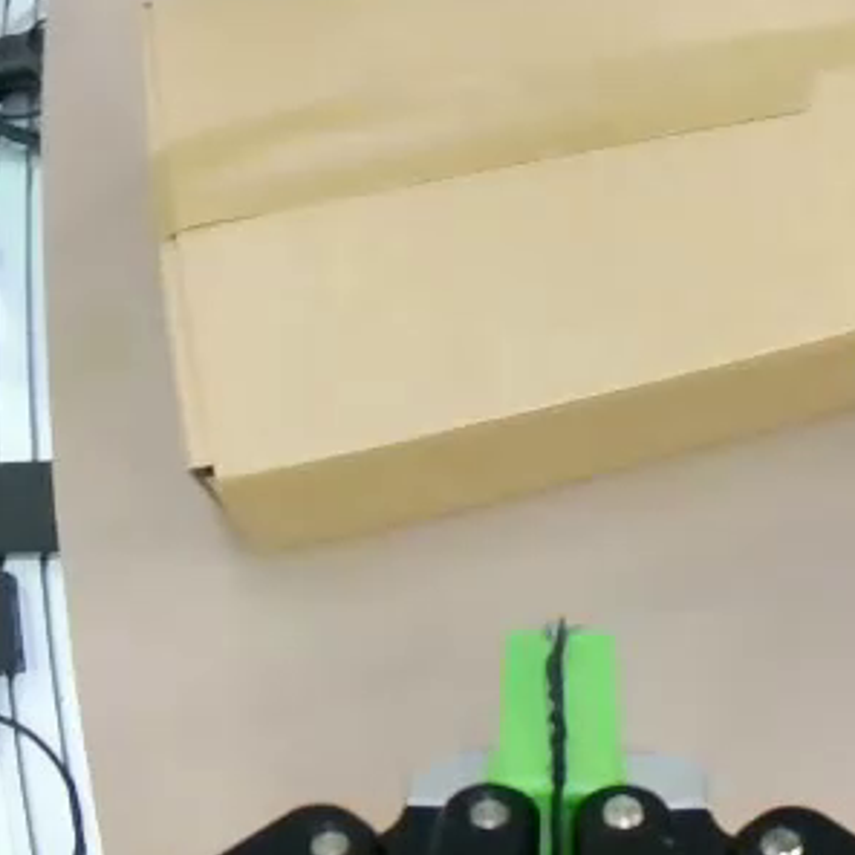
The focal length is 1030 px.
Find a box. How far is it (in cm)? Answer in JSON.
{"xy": [431, 336], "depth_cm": 37.3}
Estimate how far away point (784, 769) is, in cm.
40.9
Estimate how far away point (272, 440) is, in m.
0.353
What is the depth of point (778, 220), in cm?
39.8
